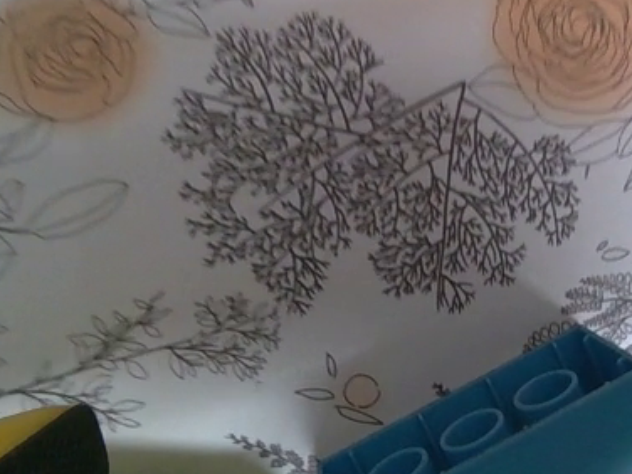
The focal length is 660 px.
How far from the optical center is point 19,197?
137 mm

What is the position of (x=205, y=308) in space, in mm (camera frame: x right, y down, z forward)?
(-22, 14, 138)

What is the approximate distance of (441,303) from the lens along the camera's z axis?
0.14 meters

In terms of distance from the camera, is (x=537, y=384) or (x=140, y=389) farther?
(x=140, y=389)

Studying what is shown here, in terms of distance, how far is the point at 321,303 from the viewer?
0.14m

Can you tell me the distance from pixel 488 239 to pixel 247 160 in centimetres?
5.3

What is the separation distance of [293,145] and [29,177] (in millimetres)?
52

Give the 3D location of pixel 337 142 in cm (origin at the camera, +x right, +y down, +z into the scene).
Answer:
(0.5, -2.0, 13.5)

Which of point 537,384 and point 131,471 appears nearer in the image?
point 537,384

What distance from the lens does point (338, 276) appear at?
5.40 inches

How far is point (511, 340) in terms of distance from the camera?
0.451ft

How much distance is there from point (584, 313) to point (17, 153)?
0.12 metres

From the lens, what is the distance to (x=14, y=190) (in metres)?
0.14

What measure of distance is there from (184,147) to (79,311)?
0.127ft

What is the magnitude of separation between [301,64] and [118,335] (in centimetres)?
6.6

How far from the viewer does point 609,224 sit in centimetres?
13.5

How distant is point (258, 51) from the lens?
0.13 m

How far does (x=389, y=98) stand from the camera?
134 millimetres

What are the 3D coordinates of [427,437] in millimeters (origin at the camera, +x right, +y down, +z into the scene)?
(21, 38, 124)

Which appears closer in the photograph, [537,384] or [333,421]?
[537,384]

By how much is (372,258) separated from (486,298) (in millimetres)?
26
